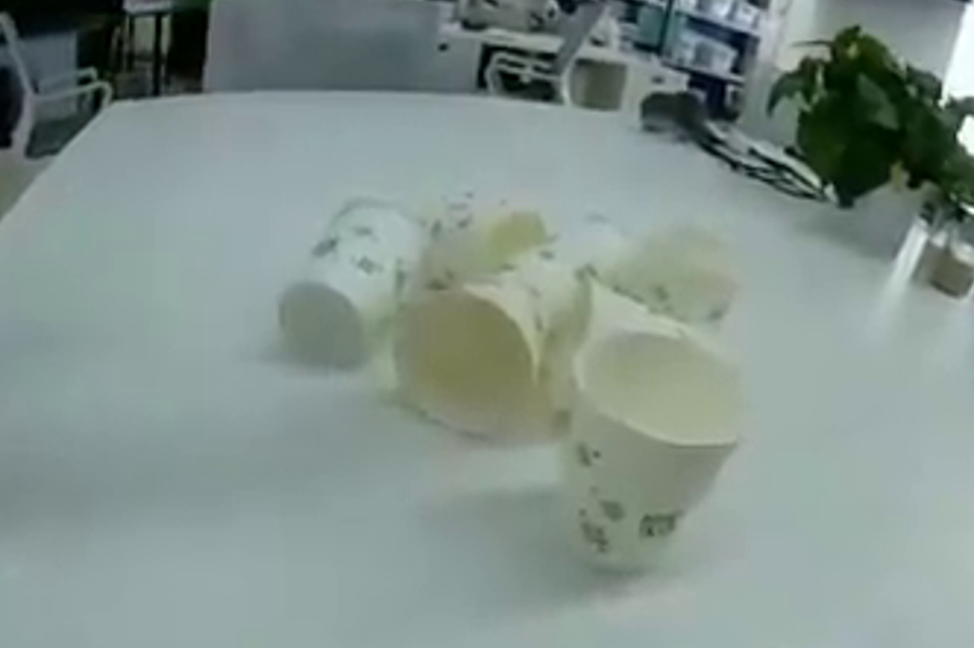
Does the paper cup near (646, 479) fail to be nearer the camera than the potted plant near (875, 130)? no
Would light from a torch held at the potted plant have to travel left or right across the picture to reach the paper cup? left
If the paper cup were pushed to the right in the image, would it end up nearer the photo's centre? no
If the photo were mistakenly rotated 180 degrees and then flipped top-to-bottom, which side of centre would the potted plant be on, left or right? left
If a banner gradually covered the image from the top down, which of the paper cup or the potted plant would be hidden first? the potted plant
